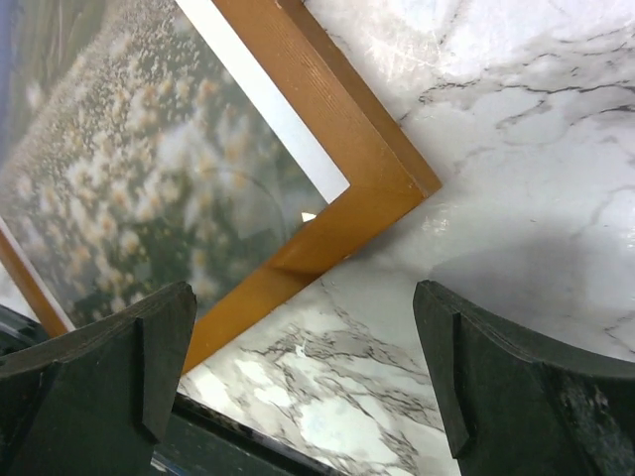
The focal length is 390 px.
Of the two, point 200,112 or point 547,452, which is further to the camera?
point 200,112

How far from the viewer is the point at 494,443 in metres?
0.085

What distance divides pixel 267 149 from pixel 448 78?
73 millimetres

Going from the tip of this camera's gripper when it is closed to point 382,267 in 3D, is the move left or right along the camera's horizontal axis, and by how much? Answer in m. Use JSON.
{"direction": "right", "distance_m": 0.032}

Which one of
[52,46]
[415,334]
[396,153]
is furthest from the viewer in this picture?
[52,46]

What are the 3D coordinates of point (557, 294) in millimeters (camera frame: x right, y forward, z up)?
(80, 131, -18)

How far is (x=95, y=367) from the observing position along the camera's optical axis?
0.273 feet

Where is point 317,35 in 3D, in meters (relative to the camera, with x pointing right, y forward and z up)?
(-0.001, 0.138, 0.073)

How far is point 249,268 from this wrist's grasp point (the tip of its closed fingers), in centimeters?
4.7

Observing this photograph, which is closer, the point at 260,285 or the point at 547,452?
the point at 547,452

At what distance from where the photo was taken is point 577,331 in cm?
13.1

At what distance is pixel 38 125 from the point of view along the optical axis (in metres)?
0.247

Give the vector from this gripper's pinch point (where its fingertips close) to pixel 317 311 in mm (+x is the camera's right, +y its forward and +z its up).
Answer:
(5, 40, -15)

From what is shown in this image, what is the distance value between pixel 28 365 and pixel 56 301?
29.5 cm

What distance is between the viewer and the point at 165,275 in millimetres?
224

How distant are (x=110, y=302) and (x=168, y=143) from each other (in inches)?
5.51

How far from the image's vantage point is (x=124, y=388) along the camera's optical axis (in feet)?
0.313

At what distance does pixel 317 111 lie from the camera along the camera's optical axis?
0.440ft

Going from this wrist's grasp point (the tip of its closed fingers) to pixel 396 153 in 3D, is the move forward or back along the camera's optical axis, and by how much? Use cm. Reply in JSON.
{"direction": "back", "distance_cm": 2.3}

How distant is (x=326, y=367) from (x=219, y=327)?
0.058 m

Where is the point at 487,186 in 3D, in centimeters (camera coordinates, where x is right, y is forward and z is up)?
(5.7, 13.2, 1.8)

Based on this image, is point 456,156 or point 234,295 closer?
point 456,156

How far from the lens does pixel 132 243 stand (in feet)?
0.761

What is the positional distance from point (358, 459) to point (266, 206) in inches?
5.62

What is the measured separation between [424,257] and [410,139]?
0.045m

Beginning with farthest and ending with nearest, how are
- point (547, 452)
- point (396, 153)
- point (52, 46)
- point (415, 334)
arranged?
point (52, 46)
point (415, 334)
point (396, 153)
point (547, 452)

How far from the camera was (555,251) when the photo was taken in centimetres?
12.7
